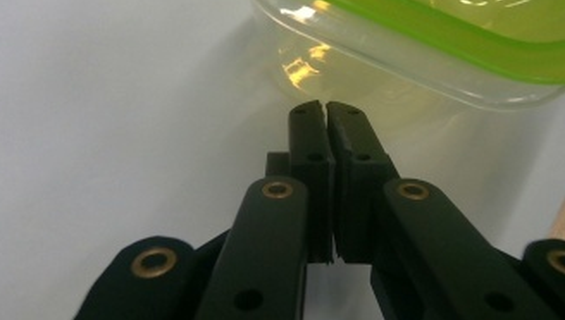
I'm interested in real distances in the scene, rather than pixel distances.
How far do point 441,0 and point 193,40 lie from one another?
0.11 meters

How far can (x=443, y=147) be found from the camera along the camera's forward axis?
0.405 ft

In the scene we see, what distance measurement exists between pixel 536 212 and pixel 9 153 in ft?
0.52

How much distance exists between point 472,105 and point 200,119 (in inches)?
3.61

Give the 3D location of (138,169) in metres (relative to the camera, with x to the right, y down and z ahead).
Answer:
(-0.040, 0.003, 0.108)

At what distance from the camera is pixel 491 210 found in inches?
4.62

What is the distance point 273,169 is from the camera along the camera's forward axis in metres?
0.09

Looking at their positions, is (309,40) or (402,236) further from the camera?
(309,40)

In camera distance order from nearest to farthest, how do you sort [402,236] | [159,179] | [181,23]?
1. [402,236]
2. [159,179]
3. [181,23]

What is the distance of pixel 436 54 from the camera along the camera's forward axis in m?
0.13

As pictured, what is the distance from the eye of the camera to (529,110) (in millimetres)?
133

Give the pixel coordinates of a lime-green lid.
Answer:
(467, 14)

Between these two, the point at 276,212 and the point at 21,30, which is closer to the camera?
the point at 276,212

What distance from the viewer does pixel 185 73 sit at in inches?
4.75

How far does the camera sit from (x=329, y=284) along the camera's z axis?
0.10 metres

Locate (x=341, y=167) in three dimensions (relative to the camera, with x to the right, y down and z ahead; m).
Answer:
(0.013, 0.002, 0.083)

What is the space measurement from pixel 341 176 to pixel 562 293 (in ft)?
0.14

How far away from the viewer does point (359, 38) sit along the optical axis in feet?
0.41
